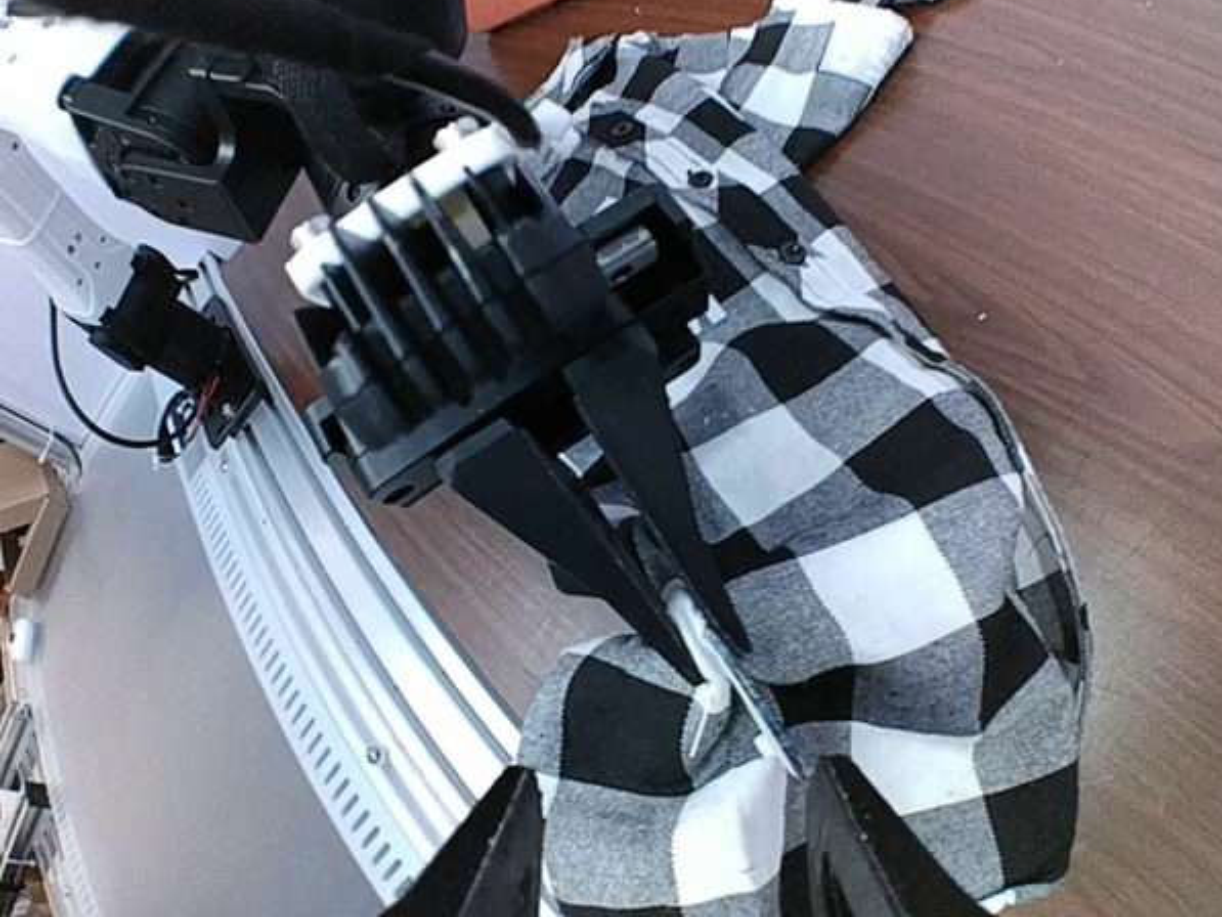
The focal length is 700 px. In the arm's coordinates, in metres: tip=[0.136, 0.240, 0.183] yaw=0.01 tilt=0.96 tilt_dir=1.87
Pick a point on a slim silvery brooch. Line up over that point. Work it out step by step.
Slim silvery brooch: pixel (721, 688)
Where the gripper would land: (801, 774)
Gap right in the picture: about -0.013 m
Gap up in the picture: about 0.022 m
Picture right, in the arm's axes = (cos(yaw), sin(yaw)) = (cos(0.01), sin(0.01)) = (1.000, 0.010)
Picture up, in the arm's axes = (-sin(yaw), cos(yaw)) = (-0.010, 1.000)
Move = gap right * picture right + gap up * picture up = -0.013 * (1.000, 0.010) + 0.022 * (-0.010, 1.000) = (-0.013, 0.022) m
New position = tip + move = (0.136, 0.240) + (-0.013, 0.022) = (0.123, 0.262) m
Distance to move = sqrt((-0.013)^2 + 0.022^2) = 0.026 m
Lined up before moving (within 0.02 m)? 0.026 >= 0.02, so no
